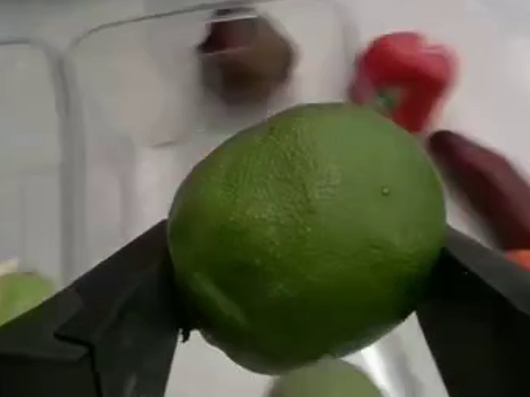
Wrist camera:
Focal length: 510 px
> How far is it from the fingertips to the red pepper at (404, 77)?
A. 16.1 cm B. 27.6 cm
B.
